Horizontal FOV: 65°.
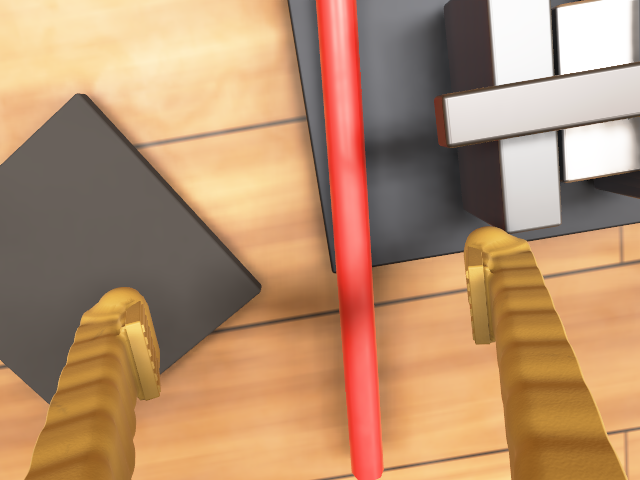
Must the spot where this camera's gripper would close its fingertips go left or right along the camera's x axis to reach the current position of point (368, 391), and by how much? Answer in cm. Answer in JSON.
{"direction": "right", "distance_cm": 3.3}

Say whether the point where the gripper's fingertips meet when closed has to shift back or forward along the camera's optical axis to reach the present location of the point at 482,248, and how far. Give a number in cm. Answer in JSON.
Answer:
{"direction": "back", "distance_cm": 2.6}

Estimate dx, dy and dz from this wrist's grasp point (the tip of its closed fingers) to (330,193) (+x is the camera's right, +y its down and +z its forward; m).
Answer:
(0.010, -0.052, 0.041)

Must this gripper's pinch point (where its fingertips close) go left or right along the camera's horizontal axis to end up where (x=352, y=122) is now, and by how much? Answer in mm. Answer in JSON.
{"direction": "right", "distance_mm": 21}

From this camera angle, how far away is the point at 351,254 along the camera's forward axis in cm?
27.1

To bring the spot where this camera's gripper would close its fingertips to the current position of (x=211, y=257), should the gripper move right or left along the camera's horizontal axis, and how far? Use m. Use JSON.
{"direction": "left", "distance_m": 0.059}

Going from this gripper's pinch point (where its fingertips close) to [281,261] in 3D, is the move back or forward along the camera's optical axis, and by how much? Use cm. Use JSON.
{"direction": "forward", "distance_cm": 7.8}

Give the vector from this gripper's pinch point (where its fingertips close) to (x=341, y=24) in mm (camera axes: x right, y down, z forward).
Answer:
(15, -131, 12)

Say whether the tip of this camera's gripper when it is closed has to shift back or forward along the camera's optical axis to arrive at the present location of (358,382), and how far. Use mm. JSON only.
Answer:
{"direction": "forward", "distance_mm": 57}

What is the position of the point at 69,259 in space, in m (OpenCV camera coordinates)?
(-0.145, 0.011, 0.293)

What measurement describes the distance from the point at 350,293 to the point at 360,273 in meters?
0.01

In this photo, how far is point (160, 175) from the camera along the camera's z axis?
0.29 m

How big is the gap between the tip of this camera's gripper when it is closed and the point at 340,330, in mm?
96

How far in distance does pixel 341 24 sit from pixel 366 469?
0.25 meters

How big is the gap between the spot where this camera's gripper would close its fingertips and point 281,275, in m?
0.08

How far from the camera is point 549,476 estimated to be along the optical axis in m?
0.09

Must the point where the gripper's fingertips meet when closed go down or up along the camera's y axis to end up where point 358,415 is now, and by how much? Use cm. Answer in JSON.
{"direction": "down", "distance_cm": 7.6}

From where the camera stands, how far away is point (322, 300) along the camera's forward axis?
0.32 meters

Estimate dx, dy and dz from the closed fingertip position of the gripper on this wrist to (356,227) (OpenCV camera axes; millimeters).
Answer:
(24, -33, 36)
